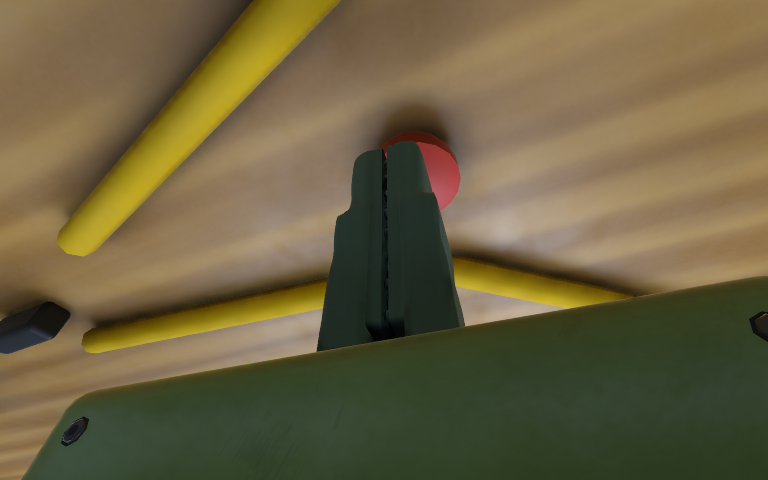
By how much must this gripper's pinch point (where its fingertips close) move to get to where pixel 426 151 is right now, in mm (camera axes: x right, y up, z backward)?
(14, 0, -5)

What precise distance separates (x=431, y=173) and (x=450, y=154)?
0.011 meters

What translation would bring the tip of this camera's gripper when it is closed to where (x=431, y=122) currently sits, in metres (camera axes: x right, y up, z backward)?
(0.017, 0.014, -0.012)

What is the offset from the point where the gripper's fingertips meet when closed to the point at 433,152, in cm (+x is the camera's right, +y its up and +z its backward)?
(1.7, -0.1, -0.5)

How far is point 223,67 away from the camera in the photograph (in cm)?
12.4

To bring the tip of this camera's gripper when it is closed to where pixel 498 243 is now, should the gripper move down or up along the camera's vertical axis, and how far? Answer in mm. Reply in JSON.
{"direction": "down", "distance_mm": 38}

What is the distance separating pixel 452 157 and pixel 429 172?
0.011m

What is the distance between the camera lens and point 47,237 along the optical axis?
0.199 m

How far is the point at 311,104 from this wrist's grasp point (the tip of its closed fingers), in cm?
3.9

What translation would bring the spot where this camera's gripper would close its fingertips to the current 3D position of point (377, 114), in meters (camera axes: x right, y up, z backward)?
(-0.006, 0.016, -0.010)

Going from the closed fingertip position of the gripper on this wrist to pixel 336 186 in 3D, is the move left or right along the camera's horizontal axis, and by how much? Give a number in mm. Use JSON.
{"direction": "left", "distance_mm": 27}

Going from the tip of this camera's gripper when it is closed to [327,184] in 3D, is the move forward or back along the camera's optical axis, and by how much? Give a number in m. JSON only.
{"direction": "forward", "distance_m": 0.034}

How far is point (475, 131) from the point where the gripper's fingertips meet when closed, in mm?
41

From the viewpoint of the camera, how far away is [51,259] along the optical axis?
0.211 metres

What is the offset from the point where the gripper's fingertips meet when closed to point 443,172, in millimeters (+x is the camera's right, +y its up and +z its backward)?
(22, -8, -10)

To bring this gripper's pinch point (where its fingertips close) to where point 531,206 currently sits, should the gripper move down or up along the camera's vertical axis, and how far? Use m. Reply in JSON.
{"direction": "down", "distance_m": 0.019}

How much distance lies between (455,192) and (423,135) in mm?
29

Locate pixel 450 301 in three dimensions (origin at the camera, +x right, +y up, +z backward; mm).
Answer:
(13, -12, -68)

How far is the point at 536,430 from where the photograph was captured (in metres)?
0.038

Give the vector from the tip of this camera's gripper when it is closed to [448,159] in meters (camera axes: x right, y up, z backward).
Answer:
(0.023, -0.003, -0.008)
